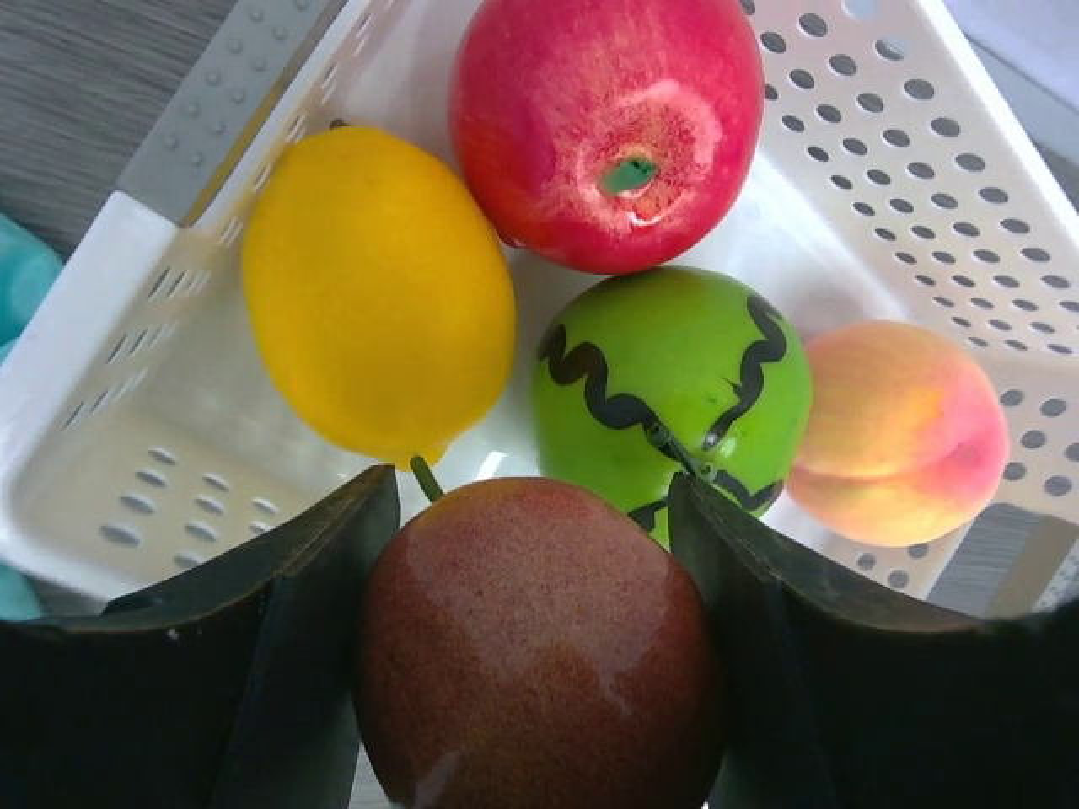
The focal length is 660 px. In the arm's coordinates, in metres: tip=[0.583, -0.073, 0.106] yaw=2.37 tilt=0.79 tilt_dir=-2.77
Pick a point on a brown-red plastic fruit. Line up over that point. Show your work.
Brown-red plastic fruit: at (540, 648)
Spot straight below the gripper: (529, 482)
Error right in the image ≈ -0.022 m
Error up in the image ≈ -0.005 m
Image right, in the arm's axes = (cos(yaw), sin(yaw)) = (cos(2.37), sin(2.37)) = (-0.717, 0.697)
Image up, in the arm's axes = (-sin(yaw), cos(yaw)) = (-0.697, -0.717)
Move = error right · image right + error up · image up = -0.022 · (-0.717, 0.697) + (-0.005) · (-0.697, -0.717) = (0.019, -0.012) m
Goal = tip + move = (0.583, -0.073) + (0.019, -0.012) = (0.602, -0.085) m
Distance to move = √(0.019² + (-0.012)²) = 0.022 m
Lined up before the move (within 0.02 m)? 0.022 ≥ 0.02, so no
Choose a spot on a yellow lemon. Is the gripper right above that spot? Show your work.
Yellow lemon: at (375, 287)
Spot straight below the gripper: (529, 482)
Error right in the image ≈ -0.031 m
Error up in the image ≈ 0.044 m
Image right, in the arm's axes = (cos(yaw), sin(yaw)) = (cos(2.37), sin(2.37)) = (-0.717, 0.697)
Image up, in the arm's axes = (-sin(yaw), cos(yaw)) = (-0.697, -0.717)
Move = error right · image right + error up · image up = -0.031 · (-0.717, 0.697) + 0.044 · (-0.697, -0.717) = (-0.008, -0.053) m
Goal = tip + move = (0.583, -0.073) + (-0.008, -0.053) = (0.575, -0.126) m
Distance to move = √((-0.008)² + (-0.053)²) = 0.054 m
Lined up (within 0.02 m)? 0.054 ≥ 0.02, so no
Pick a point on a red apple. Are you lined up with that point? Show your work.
Red apple: at (607, 118)
Spot straight below the gripper: (529, 482)
Error right in the image ≈ 0.017 m
Error up in the image ≈ 0.080 m
Image right, in the arm's axes = (cos(yaw), sin(yaw)) = (cos(2.37), sin(2.37)) = (-0.717, 0.697)
Image up, in the arm's axes = (-sin(yaw), cos(yaw)) = (-0.697, -0.717)
Move = error right · image right + error up · image up = 0.017 · (-0.717, 0.697) + 0.080 · (-0.697, -0.717) = (-0.068, -0.046) m
Goal = tip + move = (0.583, -0.073) + (-0.068, -0.046) = (0.515, -0.119) m
Distance to move = √((-0.068)² + (-0.046)²) = 0.082 m
Lined up (within 0.02 m)? 0.082 ≥ 0.02, so no
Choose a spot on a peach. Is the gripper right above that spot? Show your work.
Peach: at (902, 430)
Spot straight below the gripper: (529, 482)
Error right in the image ≈ 0.131 m
Error up in the image ≈ 0.000 m
Image right, in the arm's axes = (cos(yaw), sin(yaw)) = (cos(2.37), sin(2.37)) = (-0.717, 0.697)
Image up, in the arm's axes = (-sin(yaw), cos(yaw)) = (-0.697, -0.717)
Move = error right · image right + error up · image up = 0.131 · (-0.717, 0.697) + 0.000 · (-0.697, -0.717) = (-0.094, 0.091) m
Goal = tip + move = (0.583, -0.073) + (-0.094, 0.091) = (0.489, 0.018) m
Distance to move = √((-0.094)² + 0.091²) = 0.131 m
Lined up (within 0.02 m)? 0.131 ≥ 0.02, so no
